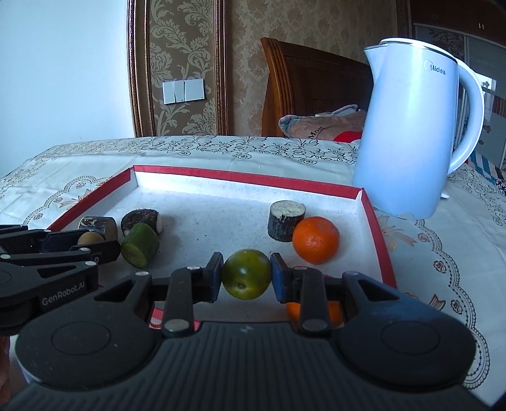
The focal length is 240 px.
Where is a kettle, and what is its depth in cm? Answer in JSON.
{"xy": [411, 132], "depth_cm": 22.6}
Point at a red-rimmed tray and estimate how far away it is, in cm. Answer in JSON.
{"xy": [376, 240], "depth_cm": 18.8}
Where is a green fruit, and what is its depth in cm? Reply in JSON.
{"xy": [246, 274], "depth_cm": 12.3}
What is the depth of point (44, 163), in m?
0.46
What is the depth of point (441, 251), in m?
0.20
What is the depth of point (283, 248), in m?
0.22
